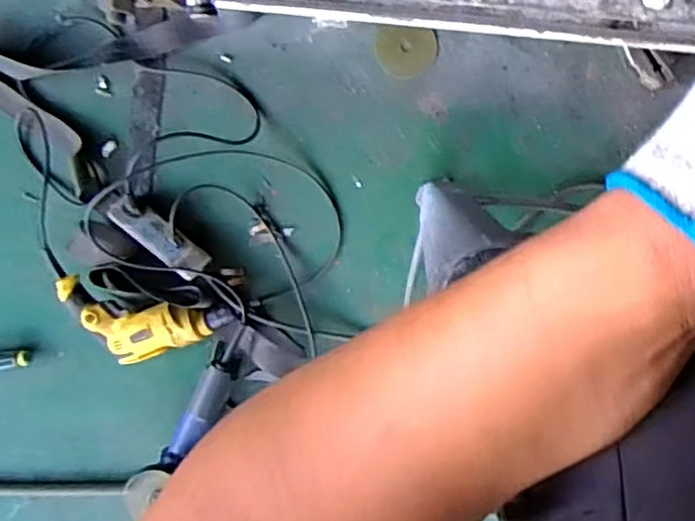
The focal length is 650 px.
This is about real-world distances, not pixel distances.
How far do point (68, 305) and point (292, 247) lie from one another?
0.367 meters

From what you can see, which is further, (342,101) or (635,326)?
(342,101)

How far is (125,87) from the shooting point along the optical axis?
1121 mm

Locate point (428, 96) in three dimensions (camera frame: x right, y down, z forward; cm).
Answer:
(13.6, -27.0, 105.6)

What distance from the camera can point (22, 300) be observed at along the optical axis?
1213 mm

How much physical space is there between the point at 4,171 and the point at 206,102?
0.353 metres

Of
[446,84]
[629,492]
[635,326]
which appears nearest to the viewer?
[635,326]

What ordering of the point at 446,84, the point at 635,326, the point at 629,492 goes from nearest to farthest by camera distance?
1. the point at 635,326
2. the point at 629,492
3. the point at 446,84

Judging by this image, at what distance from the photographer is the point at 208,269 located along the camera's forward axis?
1120 mm

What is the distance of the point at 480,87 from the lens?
1.040 metres

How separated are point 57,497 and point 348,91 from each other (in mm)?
943

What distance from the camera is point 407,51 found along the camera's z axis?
1.043 m

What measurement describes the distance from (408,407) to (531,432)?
39 millimetres

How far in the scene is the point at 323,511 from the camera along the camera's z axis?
217 millimetres

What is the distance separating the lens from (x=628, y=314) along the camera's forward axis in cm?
17.1

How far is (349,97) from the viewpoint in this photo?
42.18 inches

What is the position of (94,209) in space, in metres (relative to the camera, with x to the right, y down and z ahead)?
(-0.388, -0.081, 1.097)

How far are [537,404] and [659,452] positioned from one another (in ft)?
0.158

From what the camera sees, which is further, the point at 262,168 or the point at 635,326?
the point at 262,168

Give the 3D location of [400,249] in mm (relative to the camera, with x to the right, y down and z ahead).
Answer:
(94, -19, 1100)

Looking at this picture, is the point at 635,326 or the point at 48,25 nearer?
the point at 635,326

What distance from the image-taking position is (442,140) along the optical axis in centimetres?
106.7
